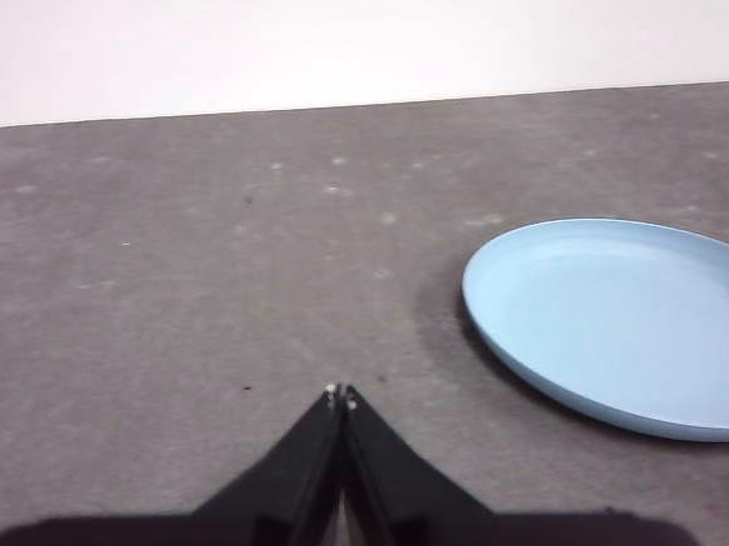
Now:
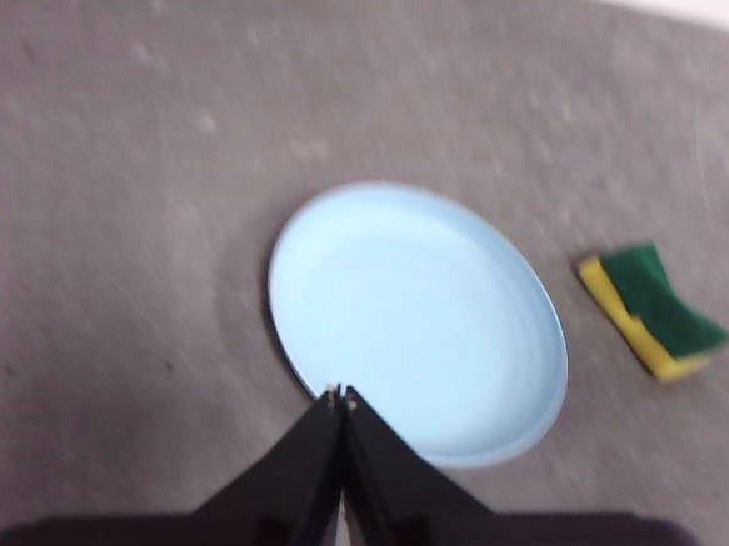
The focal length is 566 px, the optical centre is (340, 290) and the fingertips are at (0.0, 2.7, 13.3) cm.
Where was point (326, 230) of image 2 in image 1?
[513, 263]
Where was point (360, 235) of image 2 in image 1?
[550, 266]
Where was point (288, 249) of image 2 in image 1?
[474, 281]
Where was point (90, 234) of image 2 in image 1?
[303, 294]
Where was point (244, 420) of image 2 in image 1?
[463, 418]
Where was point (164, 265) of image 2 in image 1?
[366, 309]
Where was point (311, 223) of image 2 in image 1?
[496, 255]
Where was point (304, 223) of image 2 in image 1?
[484, 257]
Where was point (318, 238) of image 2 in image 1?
[505, 270]
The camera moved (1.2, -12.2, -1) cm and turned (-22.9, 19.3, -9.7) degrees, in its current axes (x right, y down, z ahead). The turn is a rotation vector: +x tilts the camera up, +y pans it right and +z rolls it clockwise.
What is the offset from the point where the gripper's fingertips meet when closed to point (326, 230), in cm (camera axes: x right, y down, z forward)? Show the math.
Match in image 1: (513, 263)
Lens distortion: small
Without the rotation = (513, 263) rotated by (22.9, -19.3, 9.7) degrees = (345, 41)
Shift in y = 41 − 230 = -189 px
Pixels from centre = 41 − 290 = -249 px
Depth = (focal length × move down − pixels from centre × move ahead) ÷ shift = (566 × (-12.2) − (-249) × (-1)) ÷ (-189) = (-6905.2 − 249) ÷ (-189) = -7154.2 ÷ (-189) = 37.9 cm
Right of the camera = (x − centre x) × depth ÷ focal length = (326 − 340) × 37.9 ÷ 566 = -0.9 cm
Down from the camera = (y − centre y) × depth ÷ focal length = (230 − 290) × 37.9 ÷ 566 = -4.0 cm
From the fingertips = (right, down, depth) − fingertips = (-0.9, -4.0, 37.9) − (0.0, 2.7, 13.3) = (-0.9, -6.7, 24.6) cm
Would the fingertips close on that exact spot? no
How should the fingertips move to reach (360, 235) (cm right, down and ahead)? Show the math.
Match in image 1: (550, 266)
Lens distortion: small
Without the rotation = (550, 266) rotated by (22.9, -19.3, 9.7) degrees = (379, 53)
Shift in y = 53 − 235 = -182 px
Pixels from centre = 53 − 290 = -237 px
Depth = (focal length × move down − pixels from centre × move ahead) ÷ shift = (566 × (-12.2) − (-237) × (-1)) ÷ (-182) = (-6905.2 − 237) ÷ (-182) = -7142.2 ÷ (-182) = 39.2 cm
Right of the camera = (x − centre x) × depth ÷ focal length = (360 − 340) × 39.2 ÷ 566 = 1.4 cm
Down from the camera = (y − centre y) × depth ÷ focal length = (235 − 290) × 39.2 ÷ 566 = -3.8 cm
From the fingertips = (right, down, depth) − fingertips = (1.4, -3.8, 39.2) − (0.0, 2.7, 13.3) = (1.4, -6.5, 25.9) cm
Would the fingertips close on that exact spot? no
